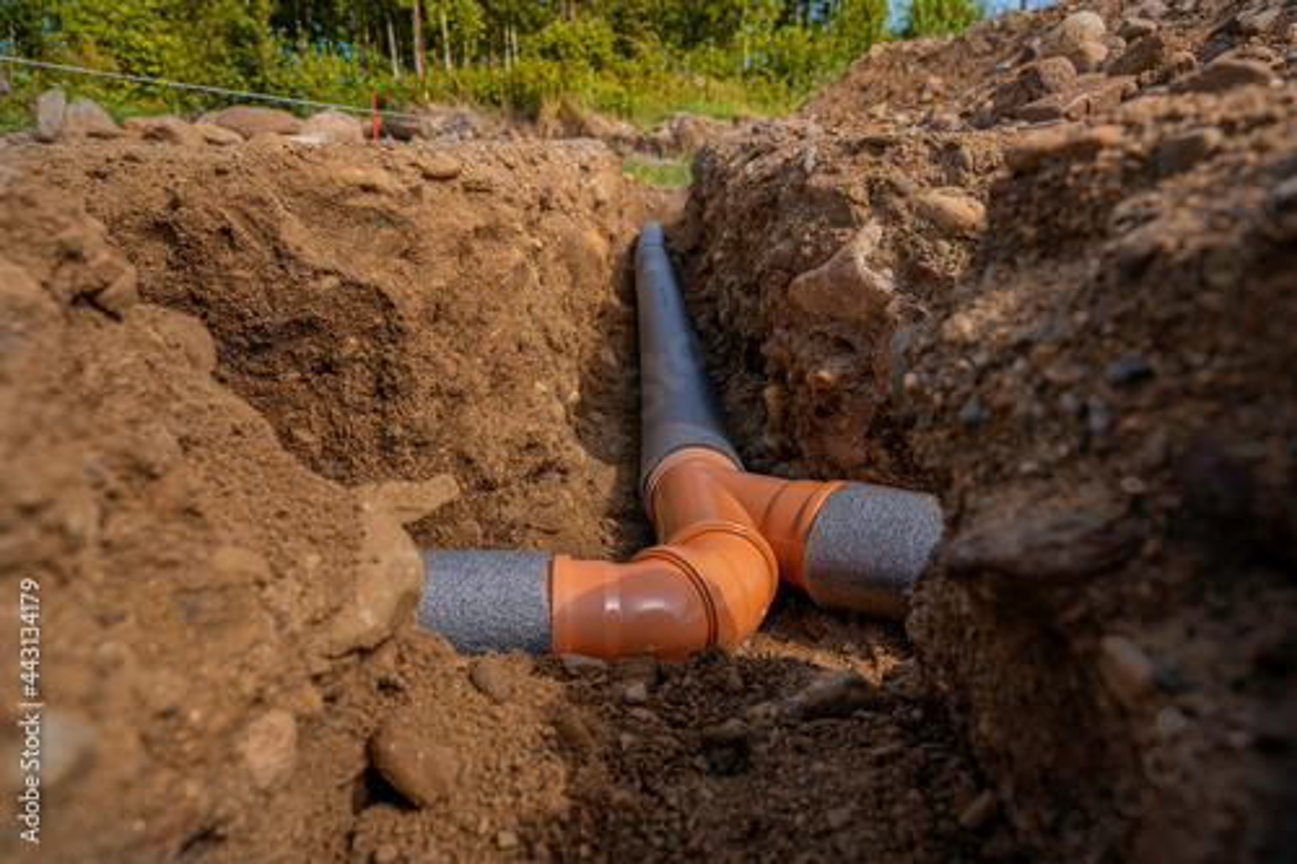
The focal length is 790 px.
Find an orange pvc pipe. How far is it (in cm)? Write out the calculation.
Pixel: (688, 564)
Edges: (553, 649), (839, 483)
Span in pixels = √((839 − 553)² + (649 − 483)²) = 331 px
True span ≈ 38.8 cm
Depth = focal length × true span / span in pixels = 790 × 38.8 / 331 = 92.6 cm
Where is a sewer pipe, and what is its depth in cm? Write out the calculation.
Pixel: (691, 530)
Edges: (421, 598), (935, 499)
Span in pixels = √((935 − 421)² + (598 − 499)²) = 523 px
True span ≈ 63.0 cm
Depth = focal length × true span / span in pixels = 790 × 63.0 / 523 = 95.2 cm
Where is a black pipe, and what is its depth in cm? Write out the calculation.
Pixel: (673, 367)
Edges: (647, 224), (686, 444)
Span in pixels = √((686 − 647)² + (444 − 224)²) = 223 px
True span ≈ 37.9 cm
Depth = focal length × true span / span in pixels = 790 × 37.9 / 223 = 134.3 cm
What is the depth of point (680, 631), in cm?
87.1
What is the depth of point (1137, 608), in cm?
44.4
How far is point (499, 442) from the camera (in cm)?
110.8
